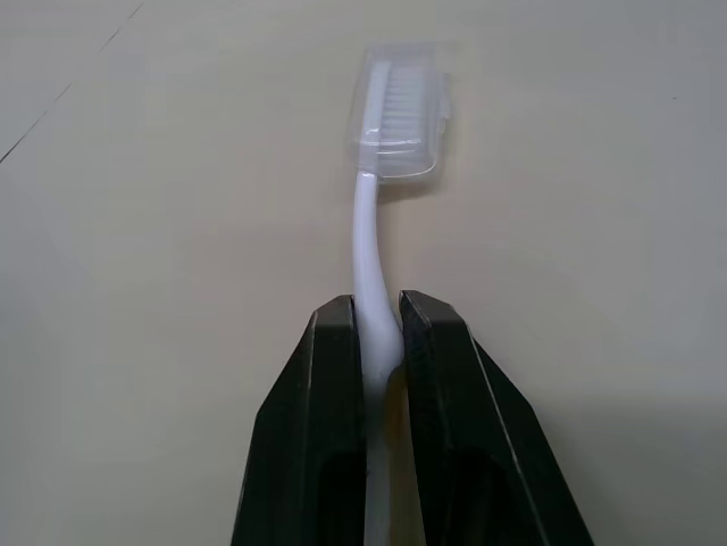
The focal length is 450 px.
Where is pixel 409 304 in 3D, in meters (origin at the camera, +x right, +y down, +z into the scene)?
(0.010, 0.006, 0.085)

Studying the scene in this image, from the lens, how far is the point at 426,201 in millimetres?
126

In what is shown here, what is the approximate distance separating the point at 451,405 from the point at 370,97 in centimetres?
9.1

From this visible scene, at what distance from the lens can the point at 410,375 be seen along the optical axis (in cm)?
7.5

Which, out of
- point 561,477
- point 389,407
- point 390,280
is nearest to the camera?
point 561,477

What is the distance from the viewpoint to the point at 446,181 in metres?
0.128

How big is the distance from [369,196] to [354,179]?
2.2 centimetres

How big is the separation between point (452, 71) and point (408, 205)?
5.5cm

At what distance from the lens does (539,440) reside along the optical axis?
61mm

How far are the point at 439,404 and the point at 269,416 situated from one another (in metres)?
0.024

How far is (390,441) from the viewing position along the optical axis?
0.260 ft

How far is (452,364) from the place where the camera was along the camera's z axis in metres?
0.068

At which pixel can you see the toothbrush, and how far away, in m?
[366, 245], 0.108 m

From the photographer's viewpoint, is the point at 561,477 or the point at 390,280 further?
the point at 390,280

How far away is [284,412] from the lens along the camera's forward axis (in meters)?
0.065

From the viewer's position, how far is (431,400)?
0.066 meters

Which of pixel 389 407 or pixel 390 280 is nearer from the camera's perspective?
pixel 389 407

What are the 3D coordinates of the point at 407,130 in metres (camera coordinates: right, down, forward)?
(0.013, -0.037, 0.117)
